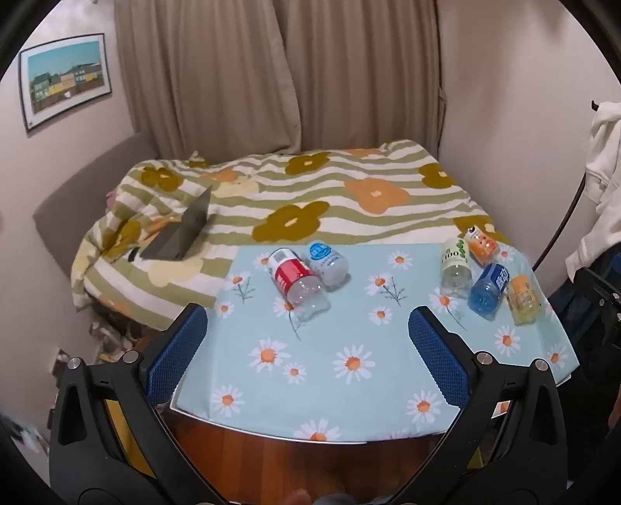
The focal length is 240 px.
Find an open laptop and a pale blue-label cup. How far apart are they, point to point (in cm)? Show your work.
Open laptop: at (183, 233), depth ≈ 78.2 cm
Pale blue-label cup: at (328, 263), depth ≈ 41.8 cm
Offset across the image ≈ 49.5 cm
Depth offset = 78.2 - 41.8 = 36.4 cm
Straight-line distance = √(offset across the image² + depth offset²) = √(49.5² + 36.4²) = 61.4 cm
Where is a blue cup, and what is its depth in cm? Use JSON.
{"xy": [488, 286], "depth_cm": 32.5}
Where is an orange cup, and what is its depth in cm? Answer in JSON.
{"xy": [482, 245], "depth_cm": 41.7}
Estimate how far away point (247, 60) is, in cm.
114.5
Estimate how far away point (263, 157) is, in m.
1.478
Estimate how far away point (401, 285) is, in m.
0.431
